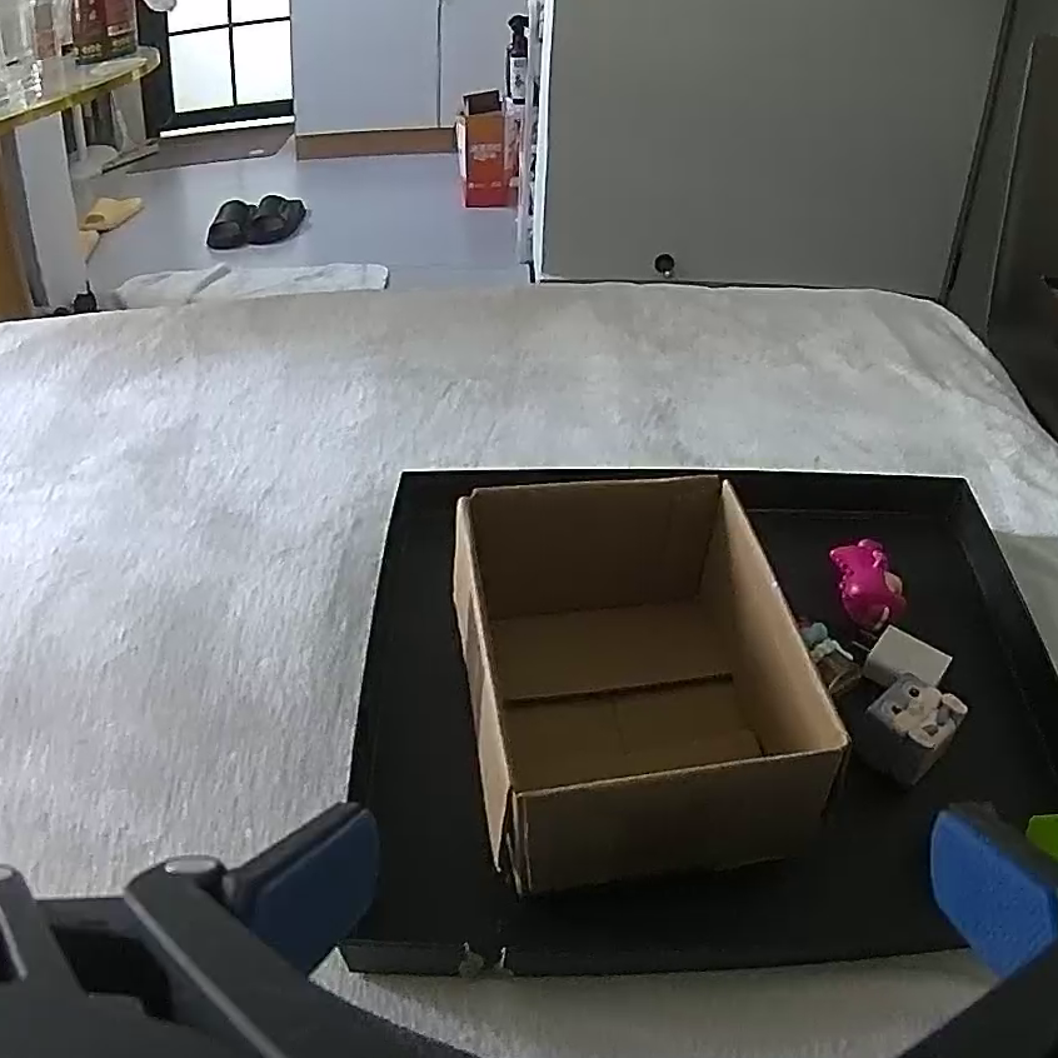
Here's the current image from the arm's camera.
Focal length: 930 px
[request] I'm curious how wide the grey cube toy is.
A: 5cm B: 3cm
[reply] A
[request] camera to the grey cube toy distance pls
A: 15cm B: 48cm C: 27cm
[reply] B
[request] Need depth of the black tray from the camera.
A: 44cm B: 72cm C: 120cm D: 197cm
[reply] A
